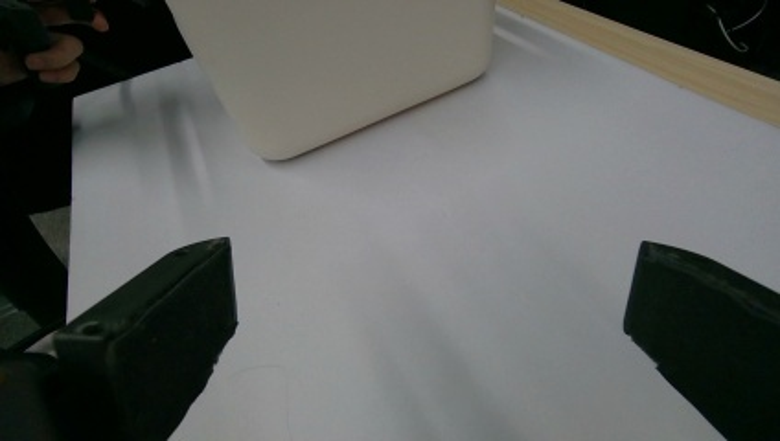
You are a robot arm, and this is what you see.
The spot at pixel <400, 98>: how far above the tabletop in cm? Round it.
2 cm
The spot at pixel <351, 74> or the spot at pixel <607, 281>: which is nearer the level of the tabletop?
the spot at pixel <607, 281>
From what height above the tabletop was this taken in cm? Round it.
21 cm
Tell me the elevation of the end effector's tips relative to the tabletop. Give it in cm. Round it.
12 cm
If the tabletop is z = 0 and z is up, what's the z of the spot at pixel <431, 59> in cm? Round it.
5 cm
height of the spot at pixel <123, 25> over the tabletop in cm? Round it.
6 cm
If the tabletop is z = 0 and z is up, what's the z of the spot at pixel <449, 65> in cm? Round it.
3 cm
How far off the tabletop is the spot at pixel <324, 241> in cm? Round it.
0 cm
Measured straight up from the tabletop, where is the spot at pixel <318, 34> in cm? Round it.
10 cm
